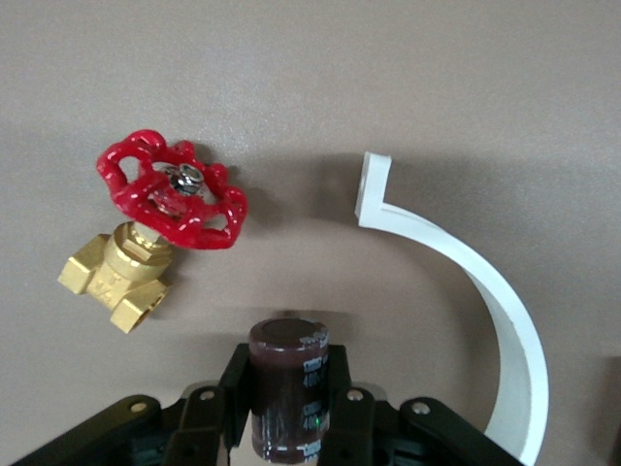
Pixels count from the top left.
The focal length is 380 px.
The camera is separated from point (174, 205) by 113 mm.
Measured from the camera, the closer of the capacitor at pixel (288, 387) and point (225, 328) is the capacitor at pixel (288, 387).
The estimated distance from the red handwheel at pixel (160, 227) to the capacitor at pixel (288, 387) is 68 mm.
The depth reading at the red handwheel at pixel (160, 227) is 111 mm.
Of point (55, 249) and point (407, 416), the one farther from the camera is point (55, 249).
